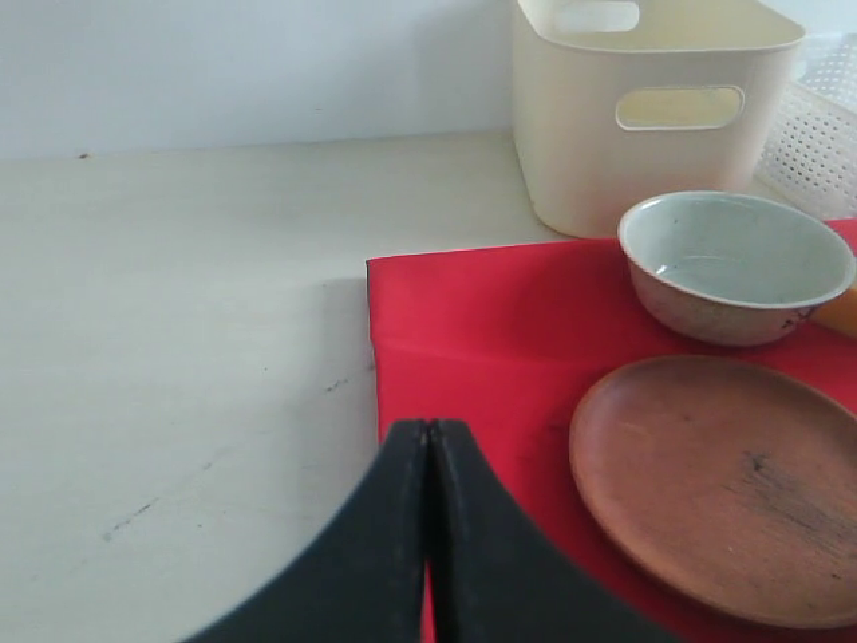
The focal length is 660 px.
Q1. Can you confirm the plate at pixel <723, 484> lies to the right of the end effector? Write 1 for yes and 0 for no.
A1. 1

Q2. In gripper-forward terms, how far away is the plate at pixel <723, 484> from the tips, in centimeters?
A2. 14.8 cm.

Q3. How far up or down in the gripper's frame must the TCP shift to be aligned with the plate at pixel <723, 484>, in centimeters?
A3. Down by 11.4 cm.

